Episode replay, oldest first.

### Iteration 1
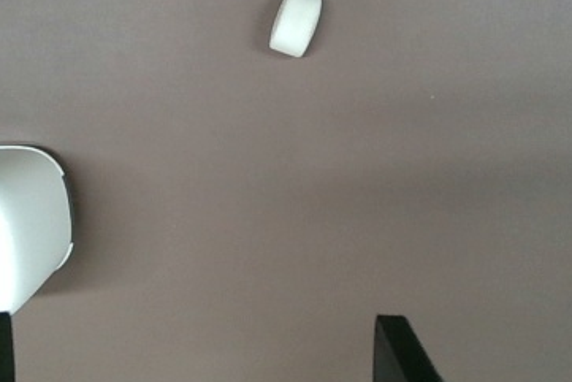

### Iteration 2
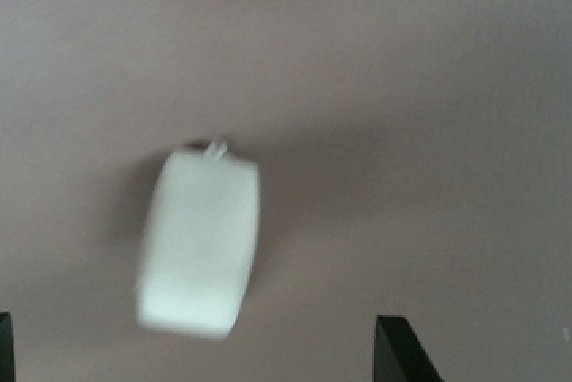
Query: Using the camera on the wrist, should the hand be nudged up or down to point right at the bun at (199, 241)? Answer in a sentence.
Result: In the wrist camera image, pointing straight at the bun at (199, 241) requires the gripper to move up.
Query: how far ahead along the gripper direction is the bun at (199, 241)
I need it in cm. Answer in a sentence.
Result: Depth-wise, along the approach, the bun at (199, 241) lies in front of the fingers by 4.6 cm.
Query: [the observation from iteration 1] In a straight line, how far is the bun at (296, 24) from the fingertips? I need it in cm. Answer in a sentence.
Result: The separation between the fingertips and the bun at (296, 24) measures 44.9 cm.
